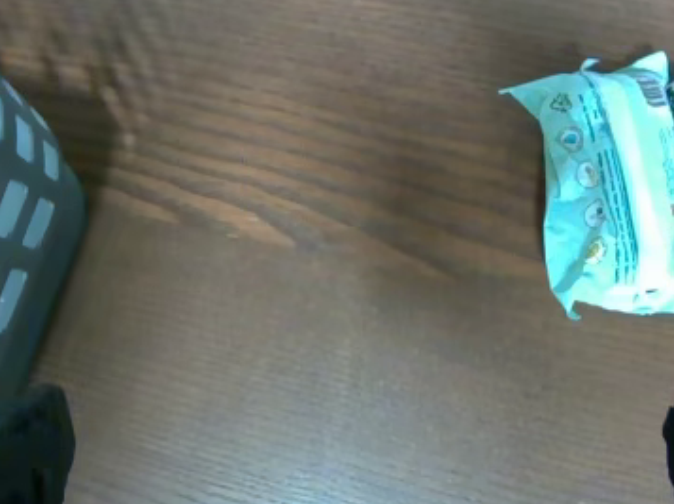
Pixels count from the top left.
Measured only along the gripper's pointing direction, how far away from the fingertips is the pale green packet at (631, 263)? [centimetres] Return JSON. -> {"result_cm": 14.2}
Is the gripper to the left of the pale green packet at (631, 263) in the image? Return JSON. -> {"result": true}
